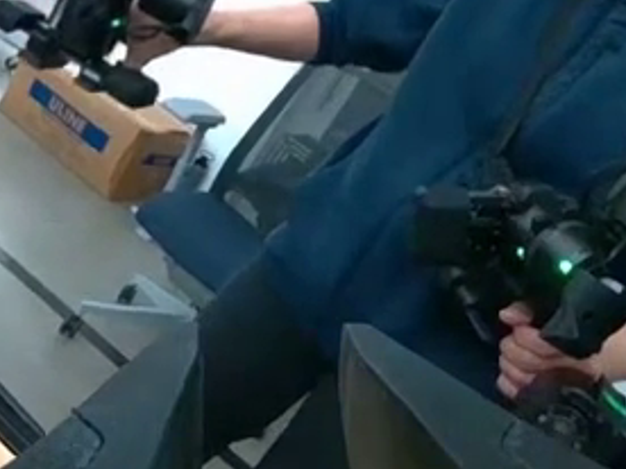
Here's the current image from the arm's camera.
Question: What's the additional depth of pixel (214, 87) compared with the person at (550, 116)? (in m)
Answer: 2.58 meters

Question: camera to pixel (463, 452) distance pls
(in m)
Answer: 0.07 meters

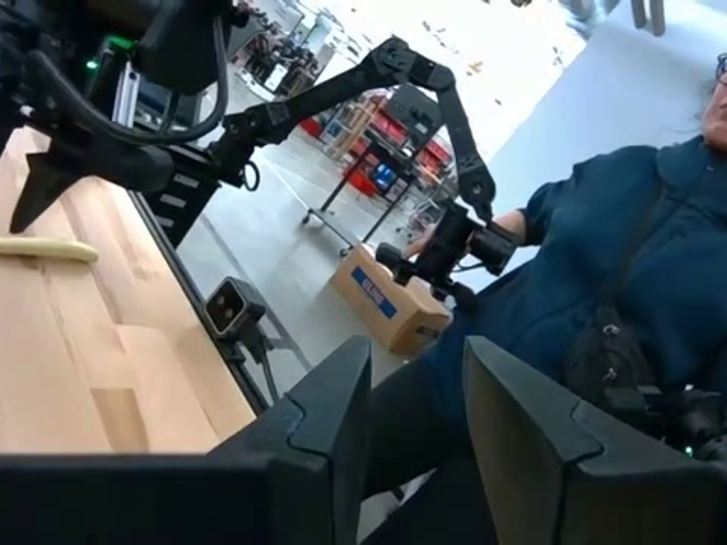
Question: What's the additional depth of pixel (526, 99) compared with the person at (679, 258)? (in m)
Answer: 3.39 meters

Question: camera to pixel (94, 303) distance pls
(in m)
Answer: 0.42 meters

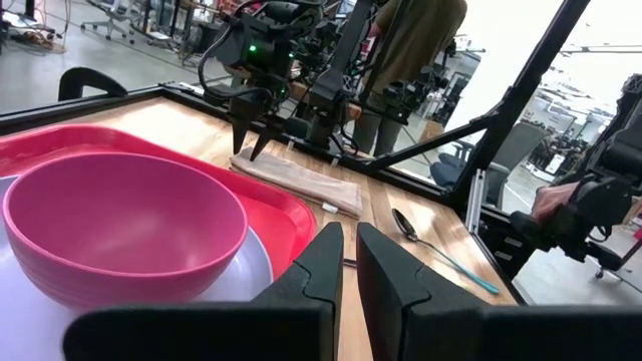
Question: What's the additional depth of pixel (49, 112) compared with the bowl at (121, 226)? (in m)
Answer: 0.18 meters

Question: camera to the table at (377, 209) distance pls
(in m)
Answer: 0.63 meters

